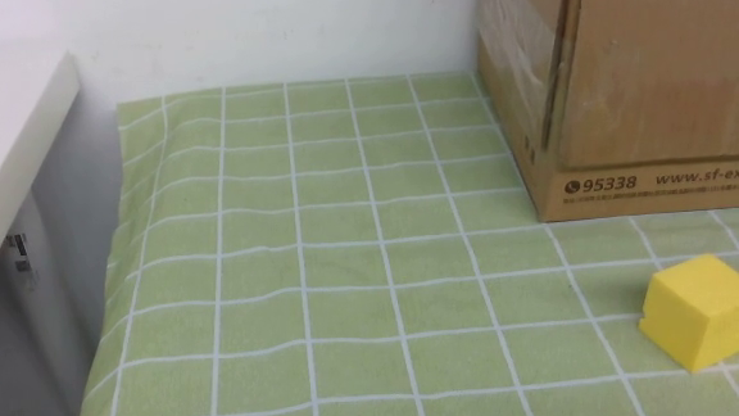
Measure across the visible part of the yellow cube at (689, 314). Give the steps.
Actual span ≈ 5.3 cm
Edge pixels: (689, 261), (689, 370)
Apparent span = 370 − 261 = 109 px
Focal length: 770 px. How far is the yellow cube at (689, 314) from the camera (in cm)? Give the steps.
Depth = focal length × actual span ÷ apparent span = 770 × 5.3 ÷ 109 = 37.4 cm
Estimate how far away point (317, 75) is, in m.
0.636
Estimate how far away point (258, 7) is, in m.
0.598
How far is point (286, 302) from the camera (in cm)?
42.7
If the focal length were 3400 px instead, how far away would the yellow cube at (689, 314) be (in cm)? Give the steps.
Depth = focal length × actual span ÷ apparent span = 3400 × 5.3 ÷ 109 = 165.3 cm
